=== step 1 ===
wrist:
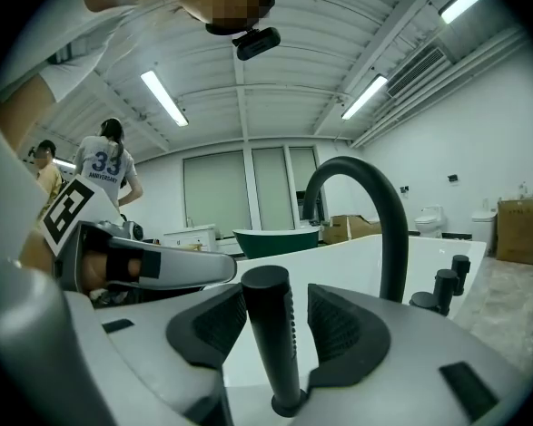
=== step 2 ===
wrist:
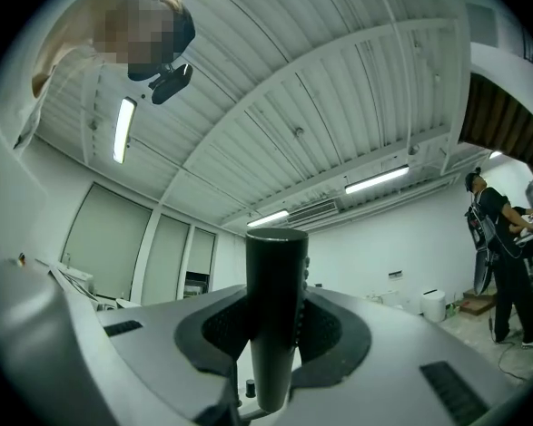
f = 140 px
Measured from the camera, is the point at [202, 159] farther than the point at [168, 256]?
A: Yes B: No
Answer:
B
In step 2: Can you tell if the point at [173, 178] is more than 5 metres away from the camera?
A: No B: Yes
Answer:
A
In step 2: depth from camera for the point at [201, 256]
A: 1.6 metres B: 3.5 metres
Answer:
B
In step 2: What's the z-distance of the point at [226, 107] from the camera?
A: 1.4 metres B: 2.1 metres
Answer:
A
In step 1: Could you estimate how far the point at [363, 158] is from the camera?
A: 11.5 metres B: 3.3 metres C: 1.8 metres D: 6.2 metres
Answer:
B
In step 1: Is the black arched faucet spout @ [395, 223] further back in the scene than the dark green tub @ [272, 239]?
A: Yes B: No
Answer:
B
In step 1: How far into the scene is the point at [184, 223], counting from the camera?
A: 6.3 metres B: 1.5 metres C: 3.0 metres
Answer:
C
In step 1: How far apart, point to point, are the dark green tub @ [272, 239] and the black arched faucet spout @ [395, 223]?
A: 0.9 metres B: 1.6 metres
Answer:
B
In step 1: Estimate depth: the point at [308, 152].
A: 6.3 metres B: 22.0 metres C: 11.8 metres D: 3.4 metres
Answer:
D
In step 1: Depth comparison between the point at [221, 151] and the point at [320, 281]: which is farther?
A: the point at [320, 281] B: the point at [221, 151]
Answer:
B
